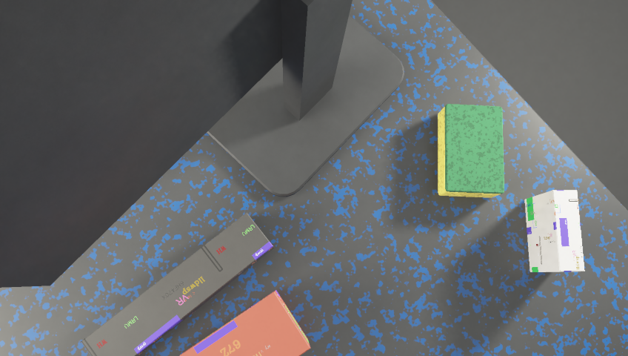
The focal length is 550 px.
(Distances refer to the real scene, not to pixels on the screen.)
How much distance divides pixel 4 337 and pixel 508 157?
591 mm

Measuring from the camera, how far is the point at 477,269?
2.020ft

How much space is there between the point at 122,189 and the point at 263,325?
0.19 metres

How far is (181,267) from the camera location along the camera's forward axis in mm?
562

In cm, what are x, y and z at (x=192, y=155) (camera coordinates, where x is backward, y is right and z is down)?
(-62.4, -13.9, -2.6)

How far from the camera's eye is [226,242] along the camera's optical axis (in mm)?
569

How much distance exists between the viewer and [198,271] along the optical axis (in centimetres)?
56.2

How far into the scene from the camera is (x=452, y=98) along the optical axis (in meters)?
0.65

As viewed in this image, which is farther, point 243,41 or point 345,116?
point 345,116

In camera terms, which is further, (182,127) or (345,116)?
(345,116)

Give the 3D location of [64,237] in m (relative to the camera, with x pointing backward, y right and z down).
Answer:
(-0.398, -0.182, 0.043)

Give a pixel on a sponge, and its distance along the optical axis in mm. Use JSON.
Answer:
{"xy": [470, 150], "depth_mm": 603}

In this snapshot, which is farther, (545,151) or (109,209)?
(545,151)

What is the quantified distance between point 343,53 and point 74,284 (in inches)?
15.62

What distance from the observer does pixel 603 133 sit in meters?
1.38

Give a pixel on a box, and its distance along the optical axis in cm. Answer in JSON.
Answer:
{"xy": [554, 232], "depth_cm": 56.1}

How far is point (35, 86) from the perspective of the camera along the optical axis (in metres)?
0.24

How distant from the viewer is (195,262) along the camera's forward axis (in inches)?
22.19

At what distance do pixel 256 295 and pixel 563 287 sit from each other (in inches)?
13.55
